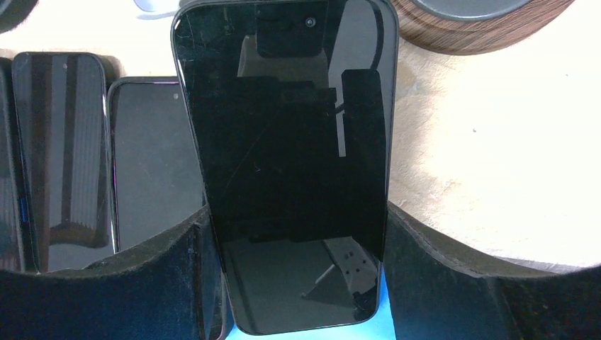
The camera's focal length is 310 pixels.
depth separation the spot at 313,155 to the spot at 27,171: 0.086 meters
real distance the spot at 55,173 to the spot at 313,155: 0.178 meters
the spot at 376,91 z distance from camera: 0.102 meters
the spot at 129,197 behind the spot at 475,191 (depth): 0.037 meters
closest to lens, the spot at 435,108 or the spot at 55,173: The spot at 435,108
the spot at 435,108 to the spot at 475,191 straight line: 0.043 meters
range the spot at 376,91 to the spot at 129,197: 0.154 meters
